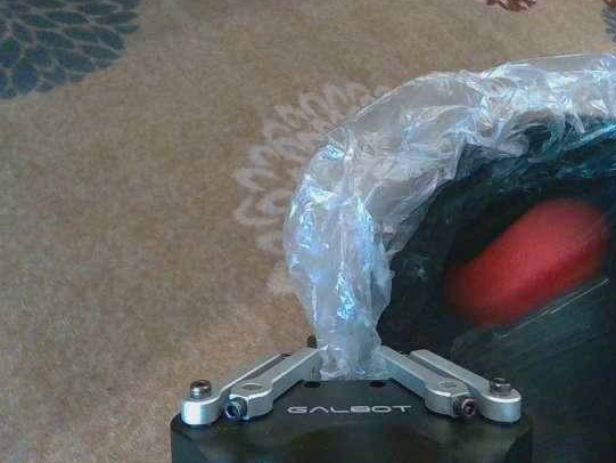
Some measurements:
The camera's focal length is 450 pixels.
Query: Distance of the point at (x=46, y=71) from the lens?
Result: 59.8 centimetres
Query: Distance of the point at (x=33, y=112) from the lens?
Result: 56.0 centimetres
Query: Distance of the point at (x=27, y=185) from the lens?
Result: 50.9 centimetres
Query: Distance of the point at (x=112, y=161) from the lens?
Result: 54.8 centimetres
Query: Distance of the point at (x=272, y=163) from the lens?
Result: 59.8 centimetres
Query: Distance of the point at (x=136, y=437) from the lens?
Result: 40.6 centimetres
